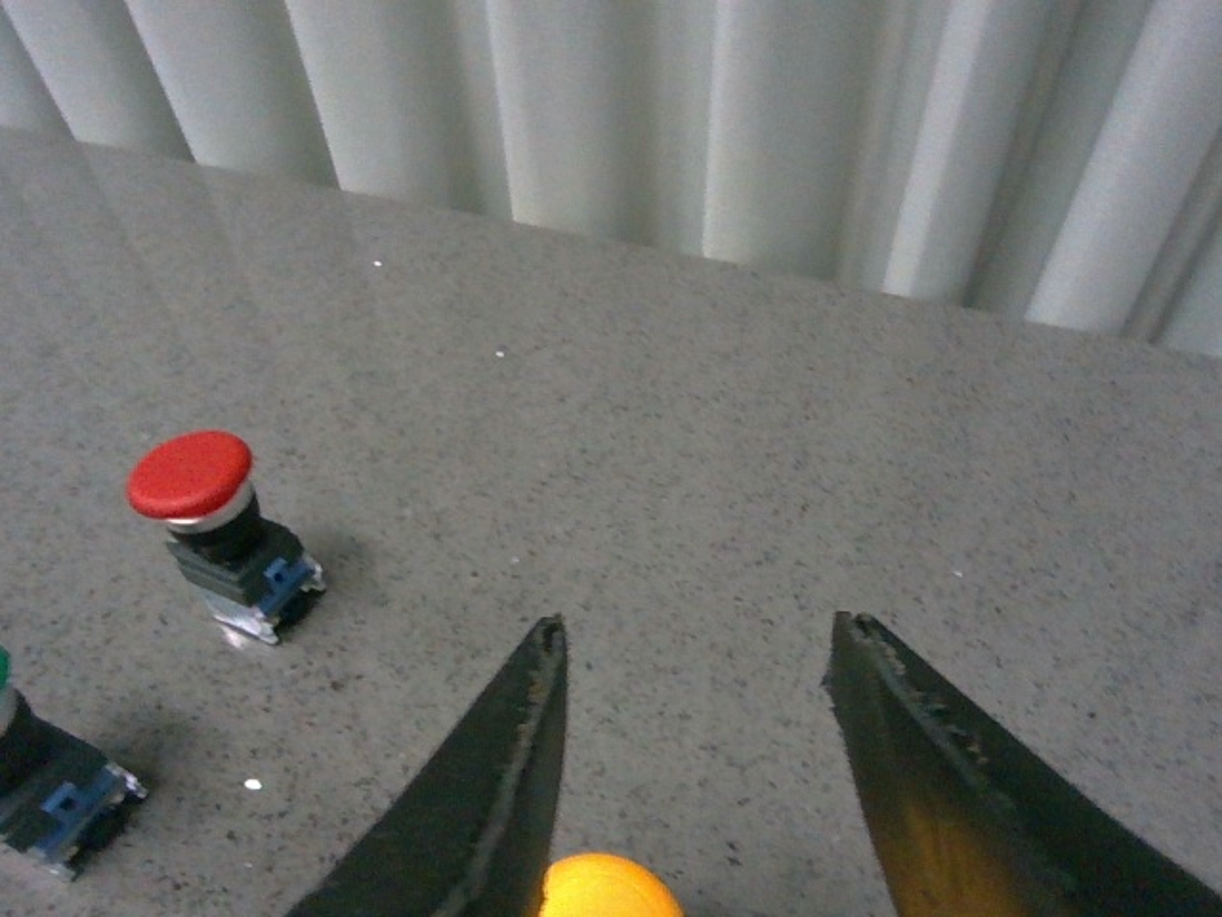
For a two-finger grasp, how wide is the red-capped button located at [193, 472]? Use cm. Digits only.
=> 3.6
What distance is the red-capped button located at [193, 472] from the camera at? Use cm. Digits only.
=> 24.4
